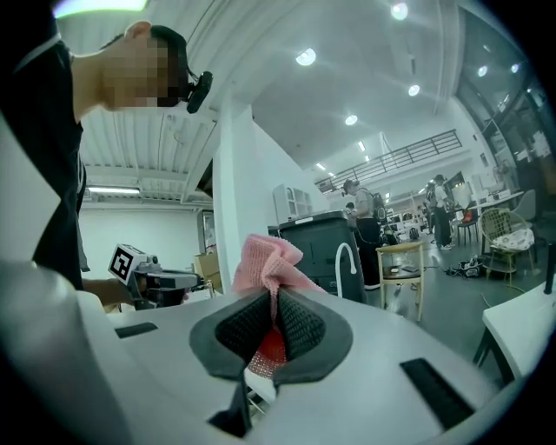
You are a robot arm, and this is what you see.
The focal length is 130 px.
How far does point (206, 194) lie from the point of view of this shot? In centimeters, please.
287.7

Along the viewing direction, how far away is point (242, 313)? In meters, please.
0.065

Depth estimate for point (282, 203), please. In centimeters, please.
228.3

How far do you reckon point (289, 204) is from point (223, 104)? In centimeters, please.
175.1

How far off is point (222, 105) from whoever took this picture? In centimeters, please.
109.4

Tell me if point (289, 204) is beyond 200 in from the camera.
no

